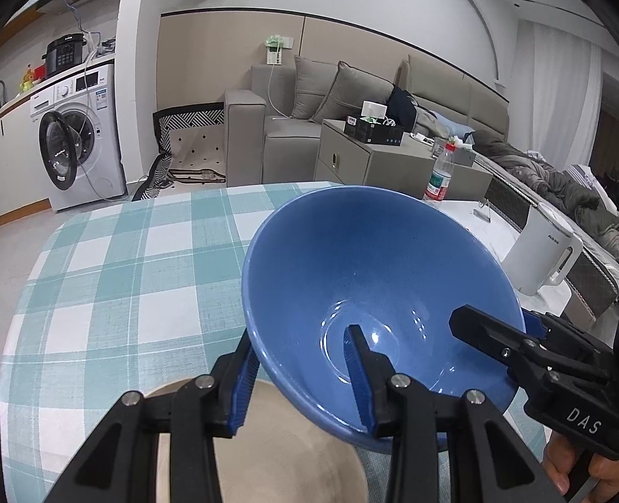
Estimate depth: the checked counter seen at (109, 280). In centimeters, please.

roughly 27.3 centimeters

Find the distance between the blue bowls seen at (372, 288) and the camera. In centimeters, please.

roughly 19.9 centimeters

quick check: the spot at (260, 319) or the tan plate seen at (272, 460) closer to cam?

the spot at (260, 319)

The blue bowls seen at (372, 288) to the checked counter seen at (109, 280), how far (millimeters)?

roughly 335 millimeters

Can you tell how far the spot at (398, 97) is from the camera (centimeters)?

roughly 137.0 centimeters

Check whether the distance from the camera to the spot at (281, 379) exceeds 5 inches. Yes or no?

no

